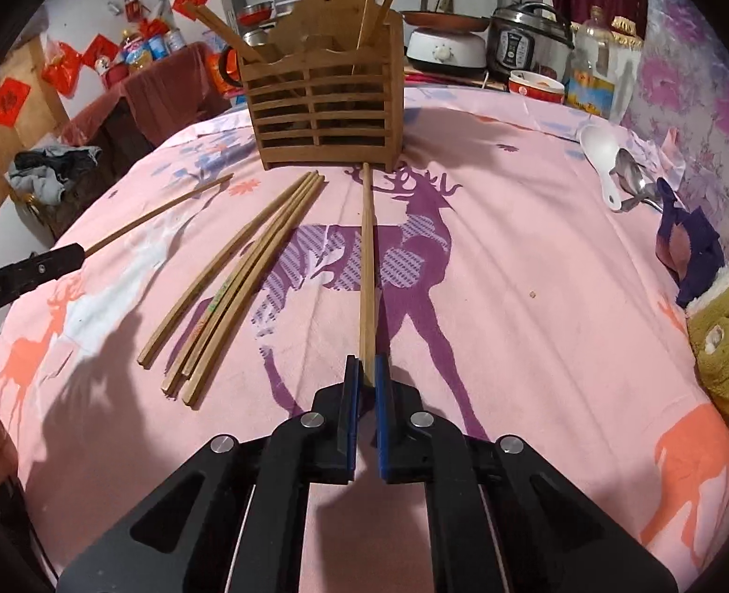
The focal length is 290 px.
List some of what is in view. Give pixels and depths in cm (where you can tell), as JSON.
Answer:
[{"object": "holder", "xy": [325, 112], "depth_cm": 21.7}, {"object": "white spoon", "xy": [602, 154]}, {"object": "metal spoon", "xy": [635, 178]}]

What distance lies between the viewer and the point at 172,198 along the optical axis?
0.842ft

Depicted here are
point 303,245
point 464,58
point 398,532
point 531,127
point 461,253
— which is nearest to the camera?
point 398,532

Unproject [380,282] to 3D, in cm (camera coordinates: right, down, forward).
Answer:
(0.9, -0.8, 15.9)

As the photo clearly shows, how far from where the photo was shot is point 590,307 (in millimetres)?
132

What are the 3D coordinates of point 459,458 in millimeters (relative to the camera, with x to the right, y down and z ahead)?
(24, 41, 63)

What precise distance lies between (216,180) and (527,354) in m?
0.31

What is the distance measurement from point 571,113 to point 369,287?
0.51 meters

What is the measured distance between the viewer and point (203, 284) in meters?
0.17

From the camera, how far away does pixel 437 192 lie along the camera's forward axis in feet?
0.68

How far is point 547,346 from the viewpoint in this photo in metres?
0.12

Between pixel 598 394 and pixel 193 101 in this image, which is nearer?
pixel 598 394

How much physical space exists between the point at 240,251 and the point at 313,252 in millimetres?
56

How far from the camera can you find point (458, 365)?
124 millimetres

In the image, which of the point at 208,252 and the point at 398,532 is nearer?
the point at 398,532

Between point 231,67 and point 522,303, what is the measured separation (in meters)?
2.08

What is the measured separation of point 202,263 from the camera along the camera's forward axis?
0.608 feet

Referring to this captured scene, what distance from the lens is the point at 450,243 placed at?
171mm
